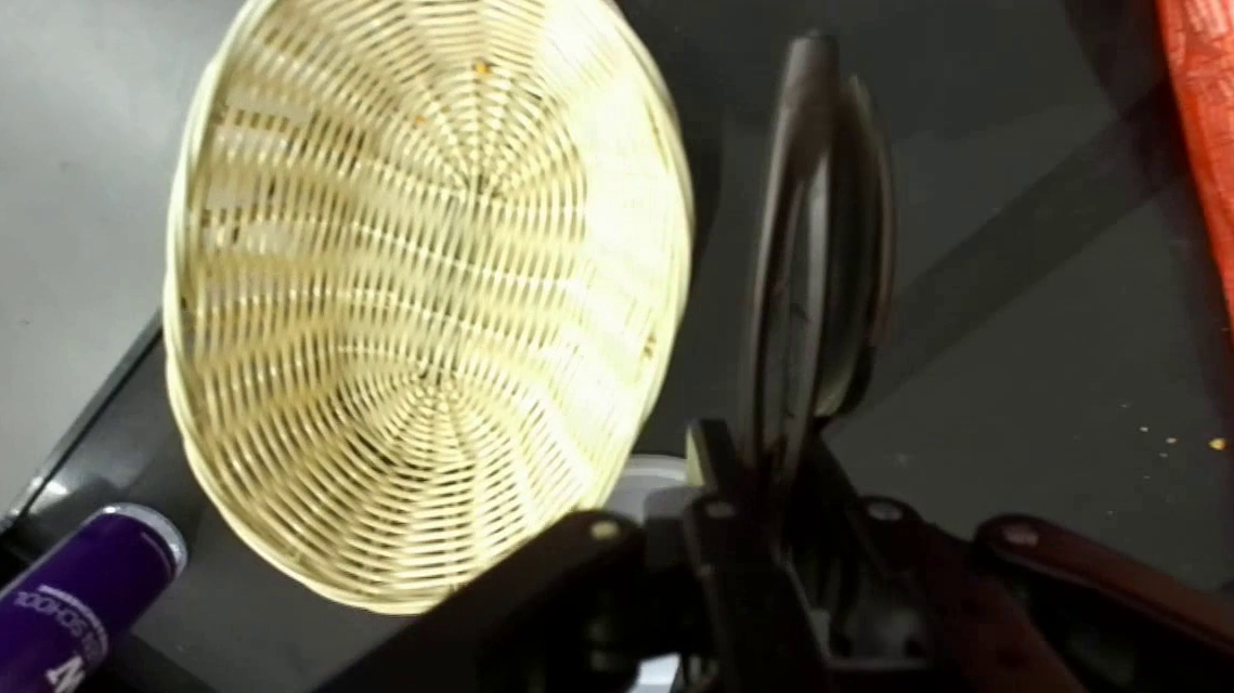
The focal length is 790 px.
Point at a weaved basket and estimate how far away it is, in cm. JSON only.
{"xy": [430, 270], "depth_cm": 29.9}
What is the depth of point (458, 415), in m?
0.32
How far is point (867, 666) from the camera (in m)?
0.10
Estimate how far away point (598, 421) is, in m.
0.28
